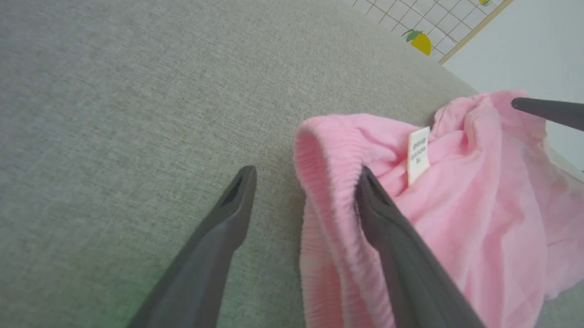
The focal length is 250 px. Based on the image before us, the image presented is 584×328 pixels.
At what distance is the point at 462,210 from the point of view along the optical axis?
5.62 inches

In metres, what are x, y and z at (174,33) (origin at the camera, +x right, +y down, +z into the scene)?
(-0.070, -0.079, 0.143)

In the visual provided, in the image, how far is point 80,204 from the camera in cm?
9.0

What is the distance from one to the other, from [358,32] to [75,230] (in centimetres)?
27.6

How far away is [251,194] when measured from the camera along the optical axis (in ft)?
0.313

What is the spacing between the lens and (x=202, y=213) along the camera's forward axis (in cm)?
10.7

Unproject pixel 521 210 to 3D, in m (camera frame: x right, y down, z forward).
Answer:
(0.153, 0.031, 0.158)

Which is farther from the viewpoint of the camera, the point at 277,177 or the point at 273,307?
the point at 277,177

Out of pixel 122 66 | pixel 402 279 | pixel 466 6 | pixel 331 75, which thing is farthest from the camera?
pixel 466 6

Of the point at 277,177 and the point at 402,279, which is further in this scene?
the point at 277,177

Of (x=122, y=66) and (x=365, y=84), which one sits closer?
(x=122, y=66)

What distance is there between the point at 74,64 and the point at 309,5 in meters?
0.206

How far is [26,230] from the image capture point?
80 millimetres

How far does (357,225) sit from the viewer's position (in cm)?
9.3

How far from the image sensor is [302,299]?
0.358 ft

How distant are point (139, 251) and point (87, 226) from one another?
0.067 ft

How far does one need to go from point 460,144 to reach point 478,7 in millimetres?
759

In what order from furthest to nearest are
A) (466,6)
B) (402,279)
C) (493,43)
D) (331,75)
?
(493,43) > (466,6) > (331,75) > (402,279)

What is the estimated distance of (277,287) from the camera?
0.350ft

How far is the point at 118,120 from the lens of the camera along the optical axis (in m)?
0.108

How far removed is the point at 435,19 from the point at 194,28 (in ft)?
2.679

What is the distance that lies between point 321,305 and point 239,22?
182 mm

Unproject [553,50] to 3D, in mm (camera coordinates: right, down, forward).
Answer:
(952, -411, 820)
